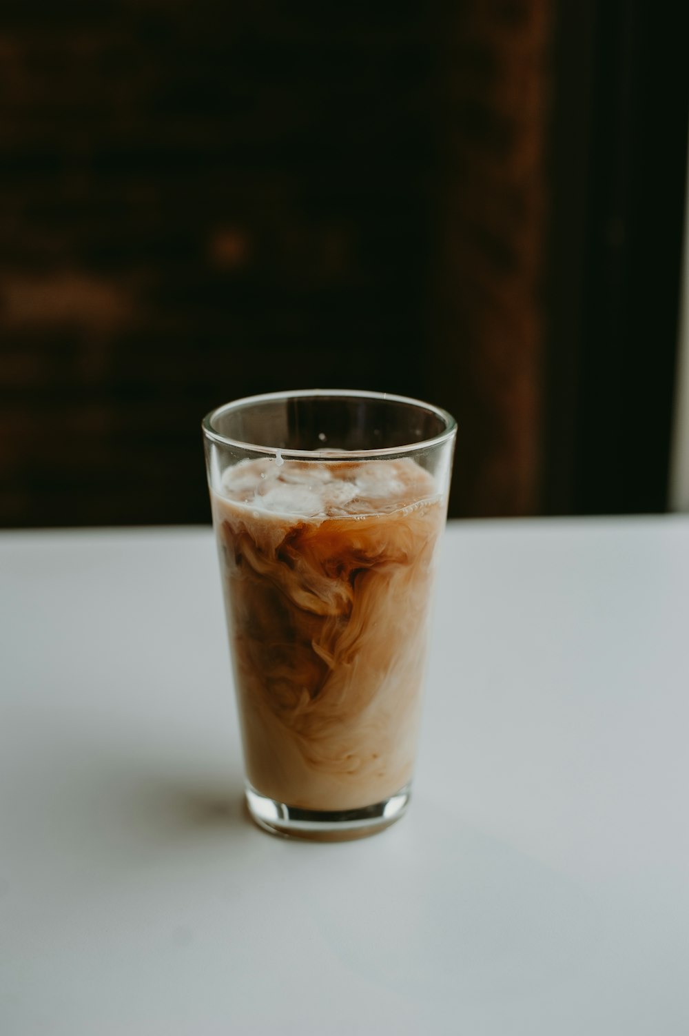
> Could you check if the glass base at (324, 819) is closer to the camera than 70 cm?
Yes.
> Say the depth of the glass rim at (327, 453). Measure in centimetres. Digits only.
50.2
> What's the z-distance of the clear glass tumbler at (327, 595) from the camera (centimetres)? Digits only.
52.2
> how far away is point (554, 783) from the camera in this shot
Measure in centimetres. Digits only.
59.1
> Is point (489, 783) nearer than 40 cm to the camera or not?
No.
> Work out how far point (367, 427) is from the camera's viewpoint. Measure in centimetres. Digits only.
58.4
> How far away does point (604, 753) sit from the point where this was shot (centimetres)? Digits only.
61.0
